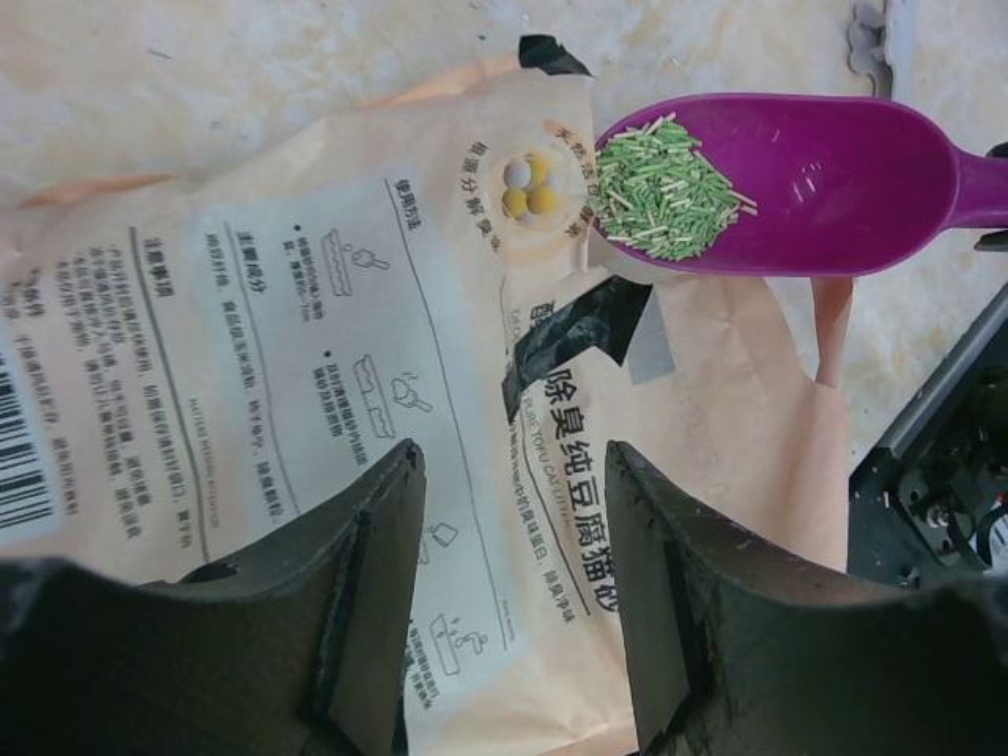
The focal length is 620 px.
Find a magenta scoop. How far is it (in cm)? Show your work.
Location: (856, 180)
Endpoints: (799, 274), (805, 96)
Span in the image = √((805 − 799)² + (274 − 96)²) = 178 px
Actual span ≈ 5.8 cm
Distance from the camera = focal length × actual span / span in the image = 620 × 5.8 / 178 = 20.2 cm
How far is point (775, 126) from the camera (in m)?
0.21
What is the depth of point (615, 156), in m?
0.20
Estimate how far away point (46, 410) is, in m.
0.16
